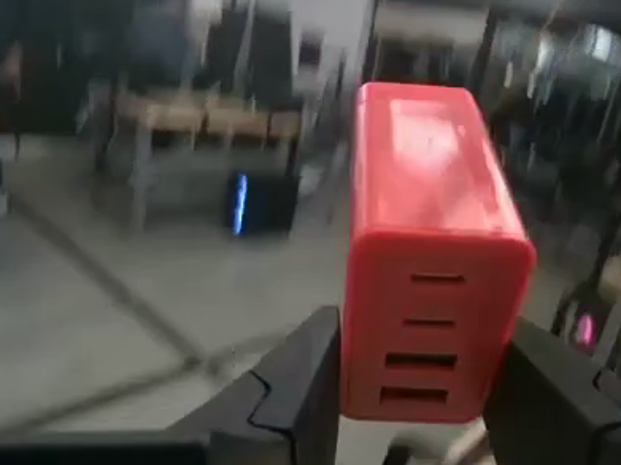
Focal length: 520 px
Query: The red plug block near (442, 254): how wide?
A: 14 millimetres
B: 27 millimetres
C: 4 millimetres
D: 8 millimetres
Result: B
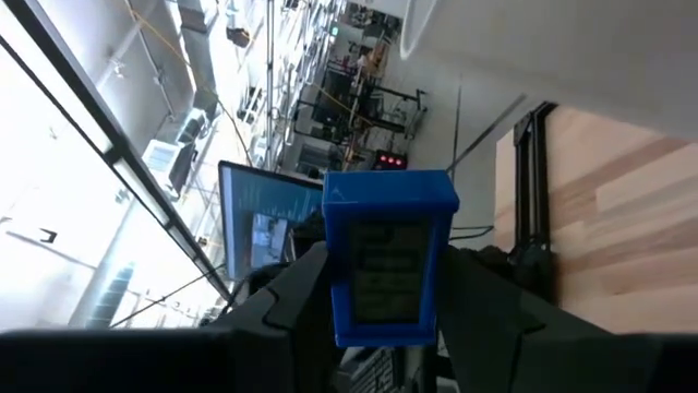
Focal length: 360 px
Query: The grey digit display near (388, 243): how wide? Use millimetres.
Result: 20 millimetres.
